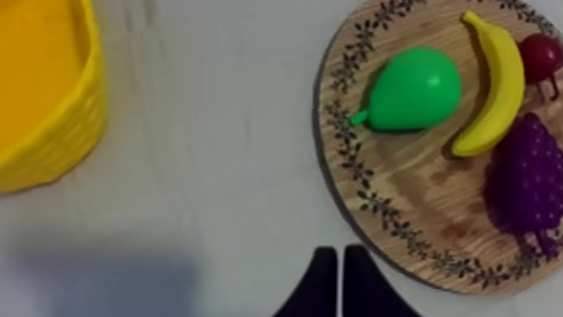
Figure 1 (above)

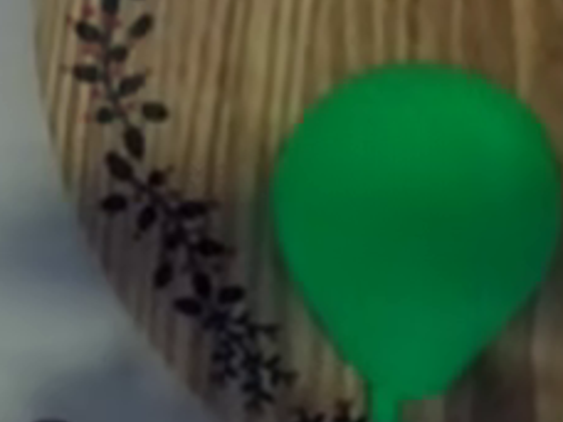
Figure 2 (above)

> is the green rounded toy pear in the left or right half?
right
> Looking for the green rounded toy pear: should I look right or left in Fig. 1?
right
